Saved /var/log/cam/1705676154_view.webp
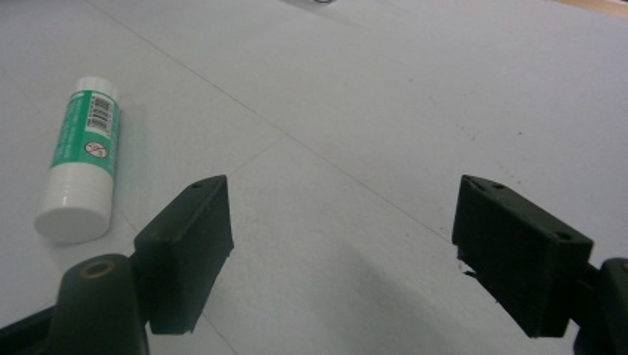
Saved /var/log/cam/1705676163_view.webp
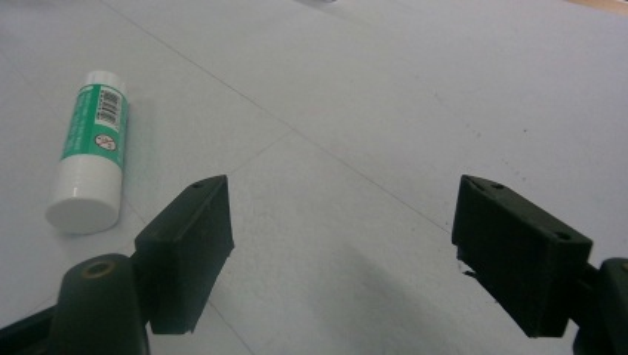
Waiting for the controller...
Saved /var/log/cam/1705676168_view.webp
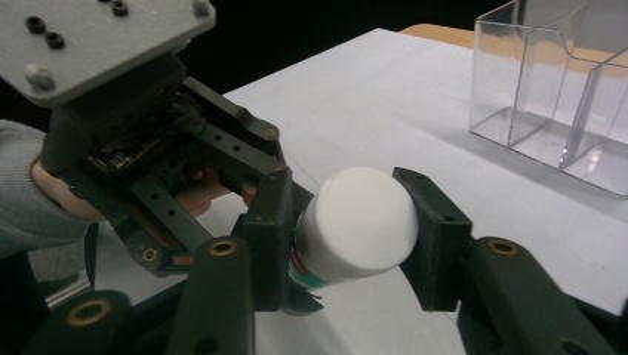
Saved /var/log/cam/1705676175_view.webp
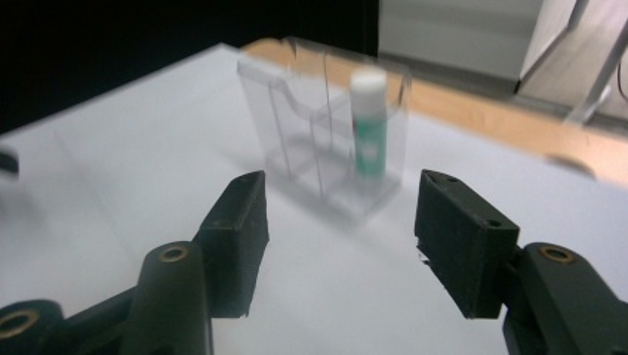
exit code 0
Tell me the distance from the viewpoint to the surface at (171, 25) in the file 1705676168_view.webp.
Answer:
approximately 10.7 cm
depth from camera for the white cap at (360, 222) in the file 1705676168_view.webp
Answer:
approximately 7.8 cm
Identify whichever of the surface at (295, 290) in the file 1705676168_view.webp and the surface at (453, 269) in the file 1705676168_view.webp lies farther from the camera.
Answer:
the surface at (295, 290) in the file 1705676168_view.webp
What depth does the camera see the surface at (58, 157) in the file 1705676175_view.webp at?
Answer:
approximately 36.4 cm
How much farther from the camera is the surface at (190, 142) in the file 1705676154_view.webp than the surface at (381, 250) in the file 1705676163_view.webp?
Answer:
4.2 cm
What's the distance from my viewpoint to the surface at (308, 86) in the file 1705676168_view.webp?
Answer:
approximately 45.5 cm
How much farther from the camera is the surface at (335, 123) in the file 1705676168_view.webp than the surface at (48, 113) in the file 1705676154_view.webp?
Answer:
16.4 cm
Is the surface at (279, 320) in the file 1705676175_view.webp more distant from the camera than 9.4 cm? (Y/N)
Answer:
Y
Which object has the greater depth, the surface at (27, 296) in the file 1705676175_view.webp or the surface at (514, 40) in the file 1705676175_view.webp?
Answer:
the surface at (514, 40) in the file 1705676175_view.webp
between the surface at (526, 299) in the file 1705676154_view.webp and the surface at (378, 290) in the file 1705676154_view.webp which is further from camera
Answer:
the surface at (378, 290) in the file 1705676154_view.webp
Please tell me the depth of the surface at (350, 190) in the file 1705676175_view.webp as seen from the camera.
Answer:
approximately 25.5 cm
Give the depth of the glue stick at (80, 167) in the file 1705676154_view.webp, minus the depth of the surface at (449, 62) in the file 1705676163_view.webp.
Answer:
-9.6 cm
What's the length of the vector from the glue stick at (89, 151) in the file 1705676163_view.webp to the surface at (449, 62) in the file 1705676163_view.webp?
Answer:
approximately 23.2 cm
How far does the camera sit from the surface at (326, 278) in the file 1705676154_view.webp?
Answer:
approximately 13.4 cm
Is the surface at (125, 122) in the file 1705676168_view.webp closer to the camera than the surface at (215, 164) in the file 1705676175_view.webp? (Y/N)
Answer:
Y
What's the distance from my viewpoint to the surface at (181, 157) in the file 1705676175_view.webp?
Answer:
approximately 33.8 cm
